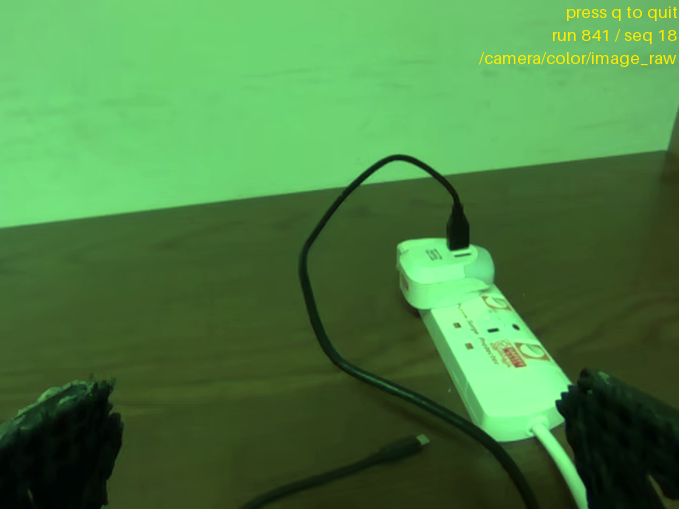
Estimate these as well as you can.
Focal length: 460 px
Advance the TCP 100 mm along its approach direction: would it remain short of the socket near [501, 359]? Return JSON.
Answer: {"result": true}
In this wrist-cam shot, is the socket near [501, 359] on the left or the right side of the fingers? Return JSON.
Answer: {"result": "right"}
